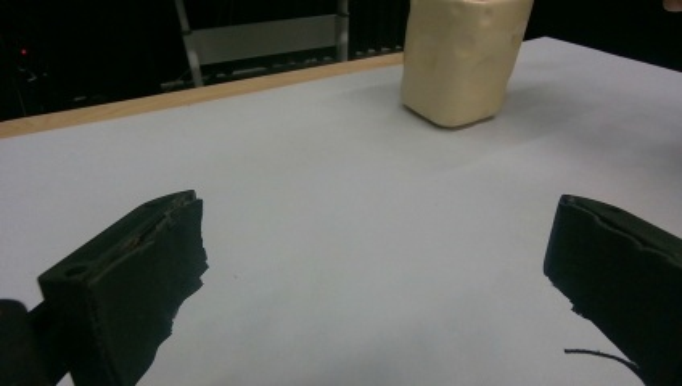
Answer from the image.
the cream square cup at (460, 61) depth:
29.1 centimetres
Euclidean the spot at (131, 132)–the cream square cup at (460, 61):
30.3 centimetres
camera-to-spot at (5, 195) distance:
24.9 centimetres
